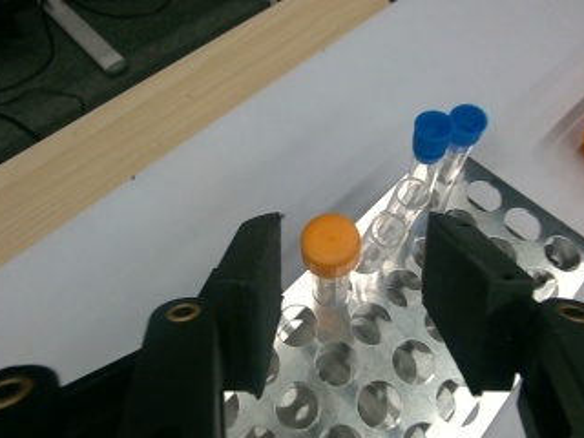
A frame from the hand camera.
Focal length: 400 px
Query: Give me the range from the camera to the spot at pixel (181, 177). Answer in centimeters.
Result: 29.9 centimeters or so.
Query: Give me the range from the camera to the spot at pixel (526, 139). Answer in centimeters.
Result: 31.1 centimeters or so.
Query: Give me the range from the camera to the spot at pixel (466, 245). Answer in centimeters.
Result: 8.2 centimeters or so.
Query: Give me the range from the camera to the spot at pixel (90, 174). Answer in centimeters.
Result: 32.8 centimeters or so.
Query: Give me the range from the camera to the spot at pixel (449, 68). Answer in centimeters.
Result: 34.7 centimeters or so.
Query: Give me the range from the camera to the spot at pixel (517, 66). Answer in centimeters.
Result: 34.7 centimeters or so.
